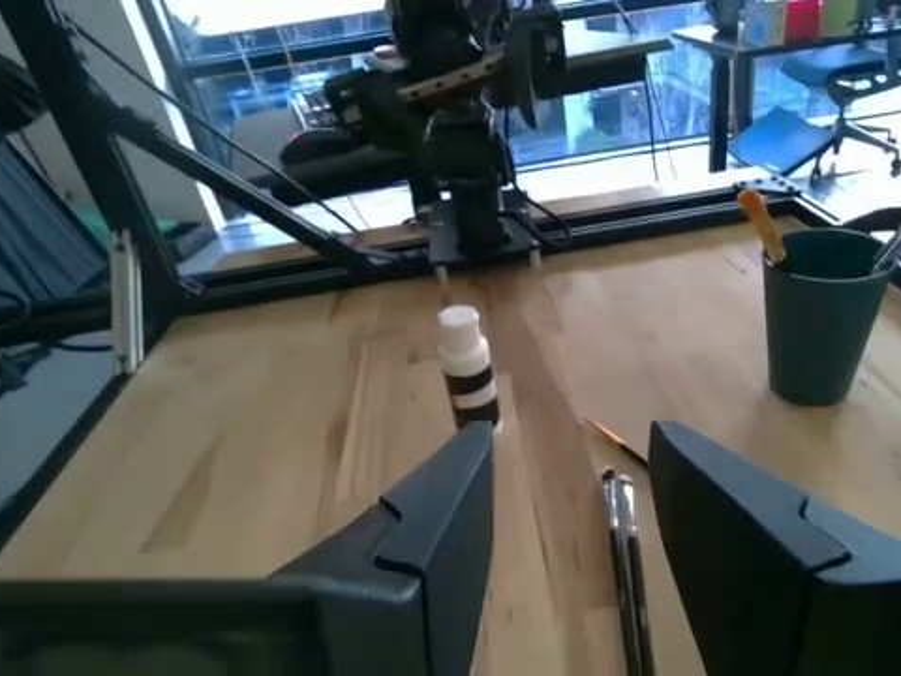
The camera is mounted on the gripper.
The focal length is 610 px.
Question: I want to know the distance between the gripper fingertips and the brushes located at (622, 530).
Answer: About 0.267 metres straight-line.

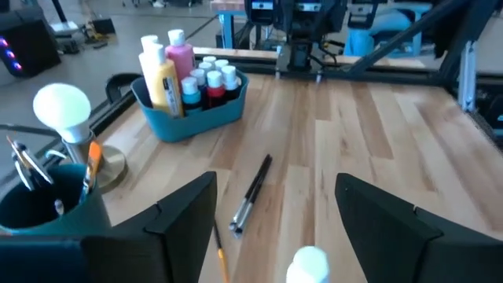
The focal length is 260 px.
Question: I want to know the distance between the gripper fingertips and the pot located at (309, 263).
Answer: About 0.113 metres straight-line.

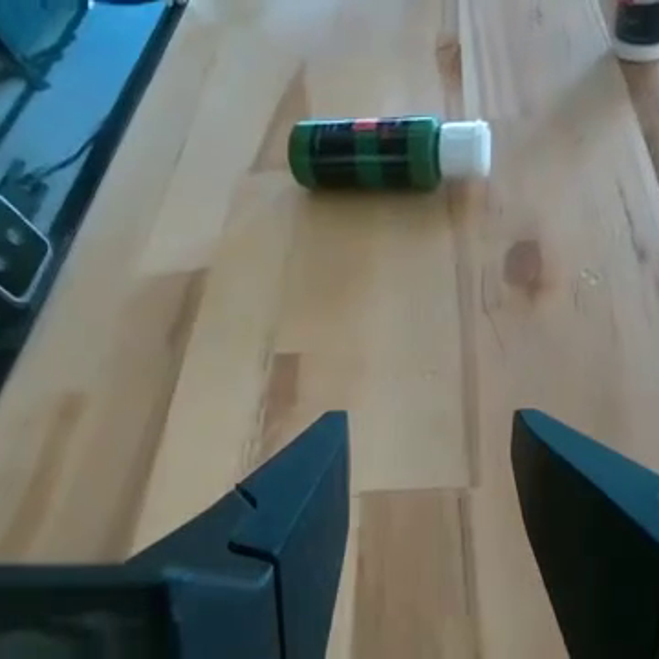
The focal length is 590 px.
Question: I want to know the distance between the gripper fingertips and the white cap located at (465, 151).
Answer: About 0.199 metres straight-line.

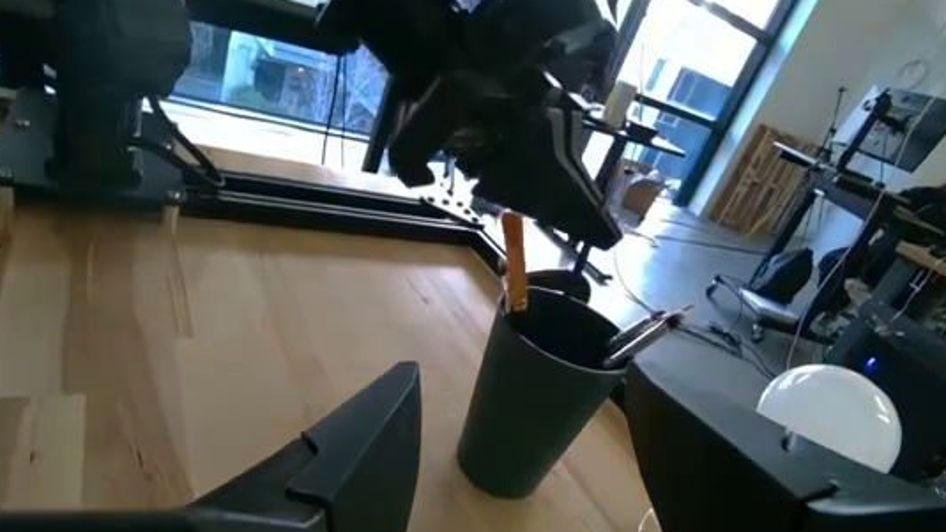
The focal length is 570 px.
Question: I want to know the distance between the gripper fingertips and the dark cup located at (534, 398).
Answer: About 0.192 metres straight-line.

